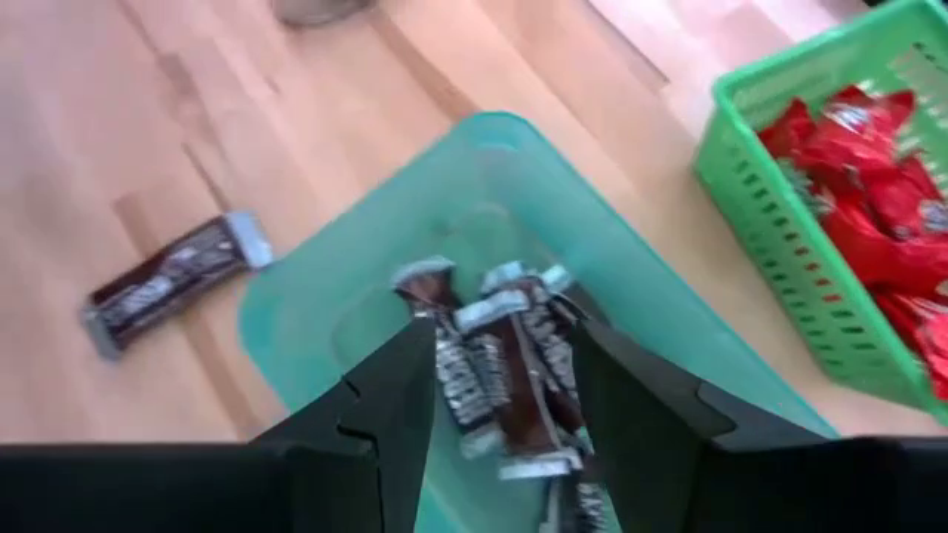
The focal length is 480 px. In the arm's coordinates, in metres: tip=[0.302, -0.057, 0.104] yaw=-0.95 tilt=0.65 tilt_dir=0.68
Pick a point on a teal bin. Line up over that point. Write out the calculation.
Teal bin: pixel (372, 252)
Going straight down, the gripper lands at: (508, 373)
Gap right in the image: about -0.060 m
Gap up in the image: about 0.054 m
Image right, in the arm's axes = (cos(yaw), sin(yaw)) = (cos(-0.95), sin(-0.95)) = (0.582, -0.813)
Image up, in the arm's axes = (-sin(yaw), cos(yaw)) = (0.813, 0.582)
Move = gap right * image right + gap up * image up = -0.060 * (0.582, -0.813) + 0.054 * (0.813, 0.582) = (0.009, 0.080) m
Goal = tip + move = (0.302, -0.057) + (0.009, 0.080) = (0.311, 0.023) m
Length of the move = sqrt(0.009^2 + 0.080^2) = 0.081 m
Lined up before moving (within 0.02 m)? 0.081 >= 0.02, so no
